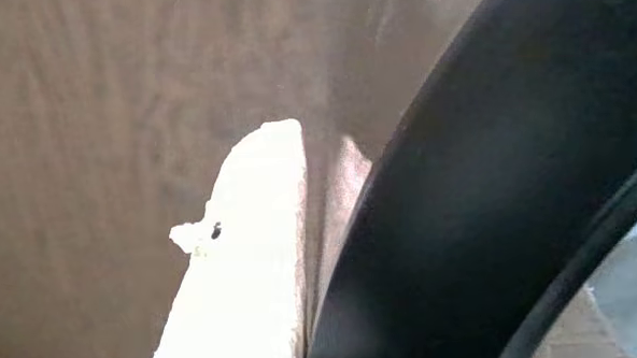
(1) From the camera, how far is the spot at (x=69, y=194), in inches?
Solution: 20.0 in
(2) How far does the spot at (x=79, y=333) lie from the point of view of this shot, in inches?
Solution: 22.6 in
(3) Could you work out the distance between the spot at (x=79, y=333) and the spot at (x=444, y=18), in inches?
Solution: 15.3 in
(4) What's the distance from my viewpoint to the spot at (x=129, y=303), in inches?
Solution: 21.6 in
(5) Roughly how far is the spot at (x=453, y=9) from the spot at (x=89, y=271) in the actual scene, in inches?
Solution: 13.2 in
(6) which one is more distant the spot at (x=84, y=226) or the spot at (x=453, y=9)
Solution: the spot at (x=84, y=226)
